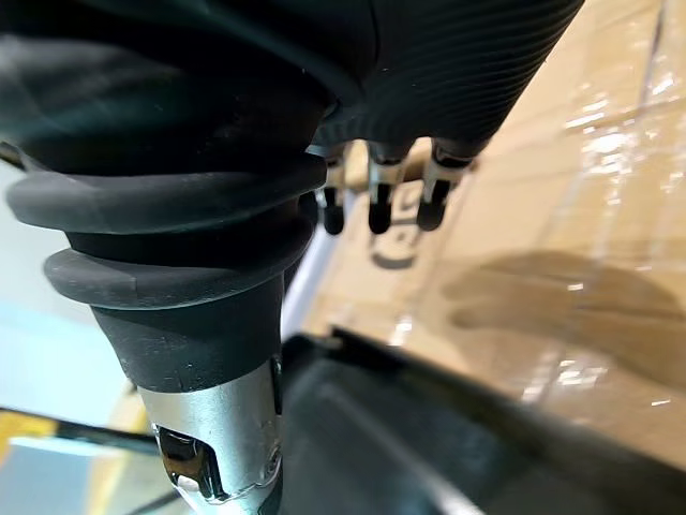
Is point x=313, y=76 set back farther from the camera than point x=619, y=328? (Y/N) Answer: N
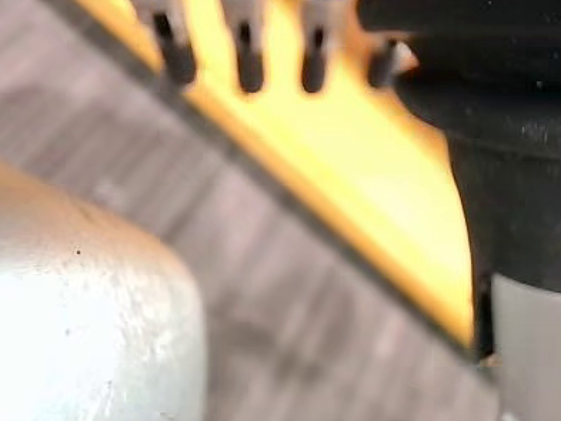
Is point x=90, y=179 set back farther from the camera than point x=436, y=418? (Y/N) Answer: N
